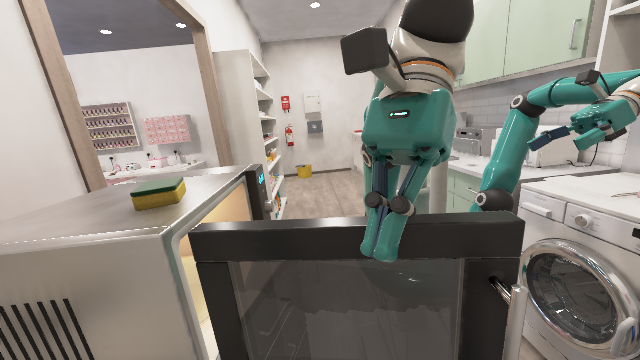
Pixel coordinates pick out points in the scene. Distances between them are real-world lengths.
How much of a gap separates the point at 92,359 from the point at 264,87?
338.8 cm

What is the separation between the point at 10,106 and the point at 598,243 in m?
1.957

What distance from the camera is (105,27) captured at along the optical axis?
359.0 cm

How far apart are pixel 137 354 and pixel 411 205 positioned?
416 mm

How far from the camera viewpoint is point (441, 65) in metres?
0.198

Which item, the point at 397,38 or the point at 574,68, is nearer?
the point at 397,38

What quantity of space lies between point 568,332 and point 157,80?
4228 millimetres

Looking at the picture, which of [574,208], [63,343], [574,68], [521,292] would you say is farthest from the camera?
[574,68]

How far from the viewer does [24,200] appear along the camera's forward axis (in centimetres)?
63.2

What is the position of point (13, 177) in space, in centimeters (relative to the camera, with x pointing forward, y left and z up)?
(61.4, 81.9, 0.7)

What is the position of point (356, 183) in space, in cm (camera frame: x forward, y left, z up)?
(449.5, -71.4, -6.8)

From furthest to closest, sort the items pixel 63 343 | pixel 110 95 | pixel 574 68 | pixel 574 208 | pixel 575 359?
pixel 110 95
pixel 574 68
pixel 575 359
pixel 574 208
pixel 63 343

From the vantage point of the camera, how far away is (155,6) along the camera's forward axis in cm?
315.0

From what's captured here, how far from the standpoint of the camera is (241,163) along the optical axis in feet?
7.703

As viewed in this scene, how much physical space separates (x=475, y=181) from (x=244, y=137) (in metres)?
1.973

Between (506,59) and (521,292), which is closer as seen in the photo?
(521,292)

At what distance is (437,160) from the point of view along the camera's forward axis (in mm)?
198

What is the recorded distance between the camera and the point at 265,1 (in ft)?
10.832

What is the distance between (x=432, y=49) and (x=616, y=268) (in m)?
1.227

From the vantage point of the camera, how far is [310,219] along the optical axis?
0.282 meters

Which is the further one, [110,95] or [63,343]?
[110,95]

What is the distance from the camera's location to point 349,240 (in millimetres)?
257

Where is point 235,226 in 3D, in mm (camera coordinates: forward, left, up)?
(283, 104, -57)
